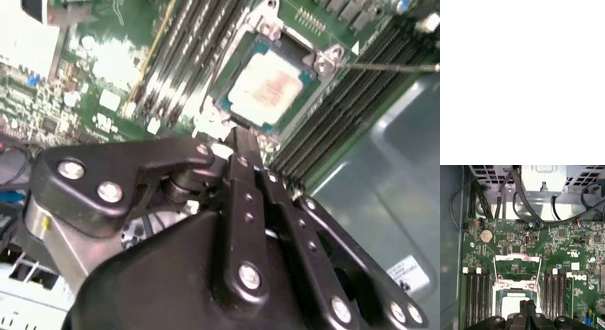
How far does the raised metal load plate located at <517, 258> lie from the point of view of this shot?
a) 22 cm b) 15 cm
Answer:
a
Report the depth value at the cpu located at <511, 305>.
a) 21 cm b) 41 cm
Answer:
a
the depth at the spot at <513, 173>?
a) 68 cm b) 26 cm c) 42 cm d) 16 cm
Answer:
d
